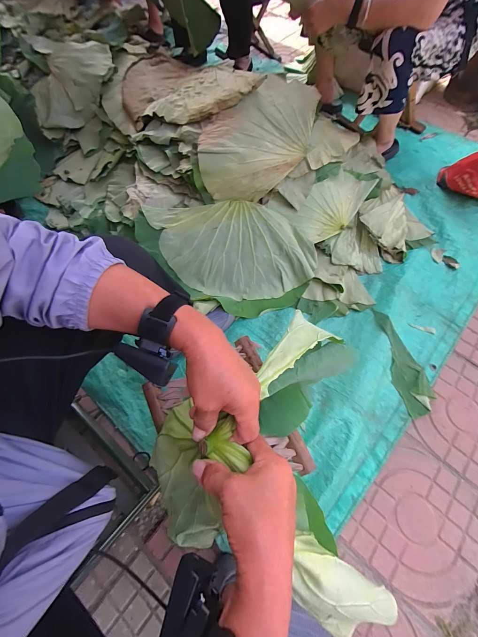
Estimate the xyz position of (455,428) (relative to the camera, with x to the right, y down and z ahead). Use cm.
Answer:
(57.6, 28.5, 78.0)

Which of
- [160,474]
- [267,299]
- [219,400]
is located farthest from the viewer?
[267,299]

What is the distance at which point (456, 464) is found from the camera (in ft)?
2.466

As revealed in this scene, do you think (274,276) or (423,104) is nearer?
(274,276)

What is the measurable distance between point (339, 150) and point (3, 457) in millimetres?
1187

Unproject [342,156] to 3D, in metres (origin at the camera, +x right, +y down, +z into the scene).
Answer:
(0.369, -0.592, 0.953)

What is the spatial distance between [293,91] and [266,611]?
4.069ft

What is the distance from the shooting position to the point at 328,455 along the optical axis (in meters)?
0.734

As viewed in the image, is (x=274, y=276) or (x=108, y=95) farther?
(x=108, y=95)

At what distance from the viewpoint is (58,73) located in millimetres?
1002

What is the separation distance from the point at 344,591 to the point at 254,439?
23.6 centimetres

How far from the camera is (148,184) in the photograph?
91.7 cm

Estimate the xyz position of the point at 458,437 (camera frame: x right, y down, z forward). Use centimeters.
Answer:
(57.6, 30.4, 77.2)

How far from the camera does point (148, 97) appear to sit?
3.397ft

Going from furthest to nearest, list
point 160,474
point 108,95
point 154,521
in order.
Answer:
point 108,95, point 154,521, point 160,474

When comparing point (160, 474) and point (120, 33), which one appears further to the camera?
point (120, 33)

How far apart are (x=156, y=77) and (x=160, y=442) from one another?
1426 mm

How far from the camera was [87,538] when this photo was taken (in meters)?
0.368

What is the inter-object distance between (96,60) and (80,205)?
60.6 cm

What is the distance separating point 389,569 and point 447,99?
6.070ft

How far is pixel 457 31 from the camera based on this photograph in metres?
0.744

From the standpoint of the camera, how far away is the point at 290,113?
878 millimetres

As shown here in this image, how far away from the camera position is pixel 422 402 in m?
0.793
